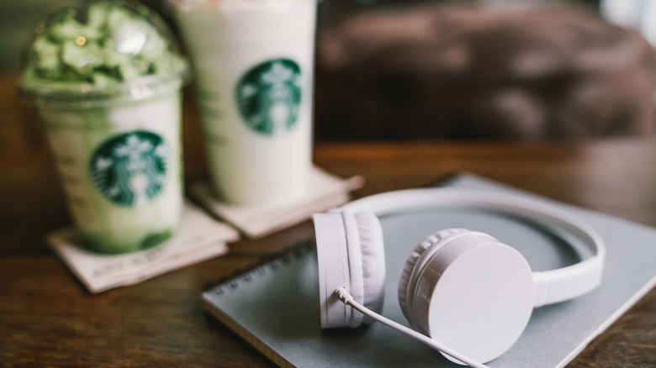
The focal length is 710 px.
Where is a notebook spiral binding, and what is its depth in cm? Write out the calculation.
Location: (261, 266)
Edges: (205, 291), (314, 242)
Span in pixels = √((314 − 205)² + (291 − 242)²) = 120 px
Actual span ≈ 7.4 cm
Distance = focal length × actual span ÷ span in pixels = 710 × 7.4 ÷ 120 = 43.8 cm
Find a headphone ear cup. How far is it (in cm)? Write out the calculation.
Location: (372, 262)
Edges: (368, 212), (372, 321)
Span in pixels = √((372 − 368)² + (321 − 212)²) = 109 px
Actual span ≈ 5.6 cm
Distance = focal length × actual span ÷ span in pixels = 710 × 5.6 ÷ 109 = 36.5 cm
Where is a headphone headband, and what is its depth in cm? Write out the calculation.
Location: (519, 208)
Edges: (342, 206), (602, 266)
Span in pixels = √((602 − 342)² + (266 − 206)²) = 267 px
Actual span ≈ 17.0 cm
Distance = focal length × actual span ÷ span in pixels = 710 × 17.0 ÷ 267 = 45.2 cm
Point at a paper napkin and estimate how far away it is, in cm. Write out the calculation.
Location: (149, 260)
Edges: (68, 266), (238, 234)
Span in pixels = √((238 − 68)² + (266 − 234)²) = 173 px
Actual span ≈ 11.4 cm
Distance = focal length × actual span ÷ span in pixels = 710 × 11.4 ÷ 173 = 46.8 cm
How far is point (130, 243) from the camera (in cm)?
47.0
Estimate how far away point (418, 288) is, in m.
0.348
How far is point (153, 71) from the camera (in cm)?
44.5
